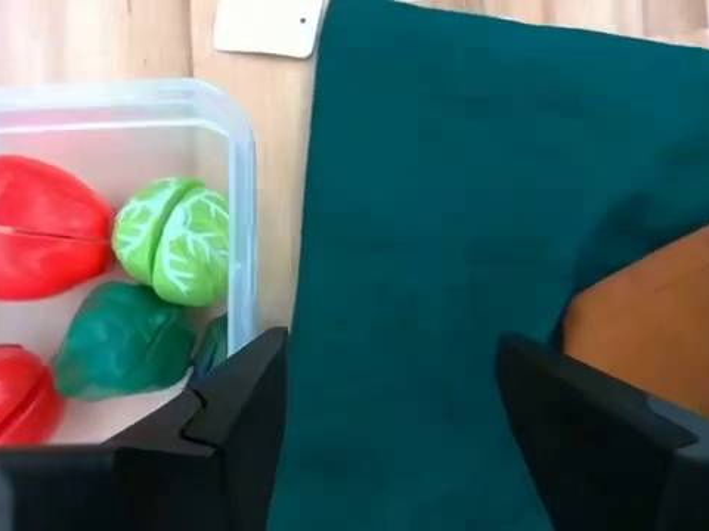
From the camera, how far is the small white block at x=269, y=22 in millimeters?
Answer:
228 millimetres.
Is the teal cloth at x=467, y=192 or is the red fruit at x=22, y=229 the farther one from the camera?
Answer:
The teal cloth.
Tell me if point x=603, y=416 is nearer to the camera than 40 millimetres.
Answer:
No.
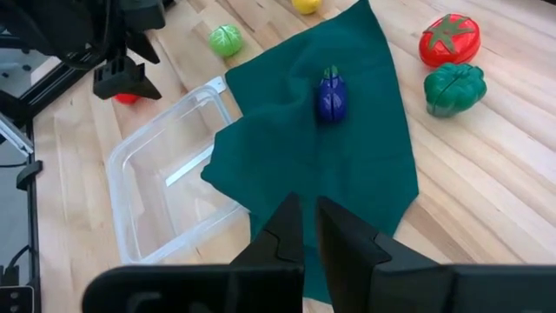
From the camera, how far is point x=266, y=101 in millimeters?
Answer:
385 millimetres.
Is point x=419, y=223 or is the teal-green cloth at x=330, y=165 the farther one from the camera?
Answer:
The teal-green cloth at x=330, y=165.
Tell me if point x=258, y=23 is nearer to the camera than 900 millimetres.
Answer:
Yes.
